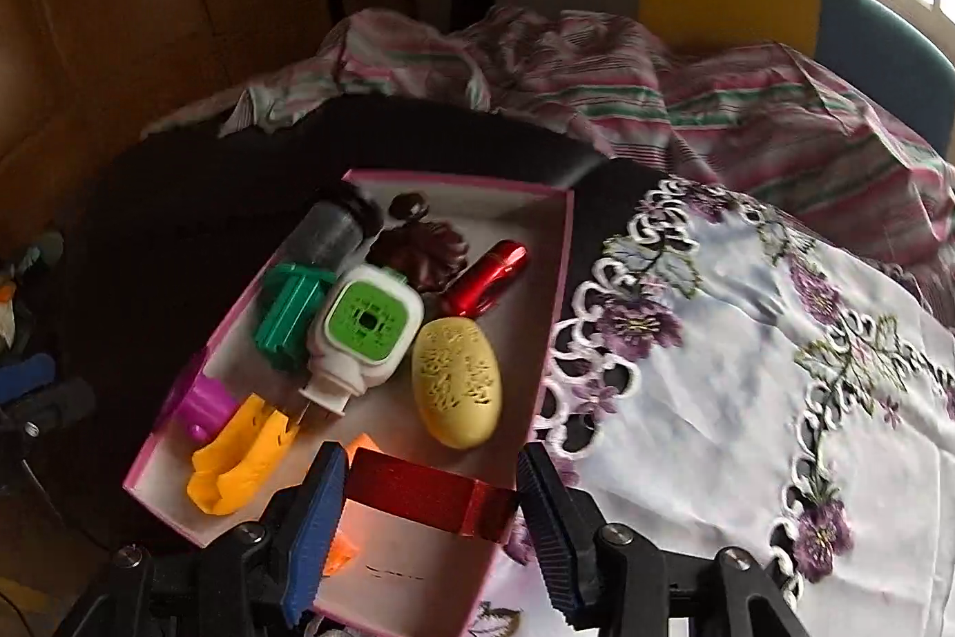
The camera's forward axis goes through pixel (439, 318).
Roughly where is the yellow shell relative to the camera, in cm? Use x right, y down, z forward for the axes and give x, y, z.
(1.3, 2.0, 20.1)
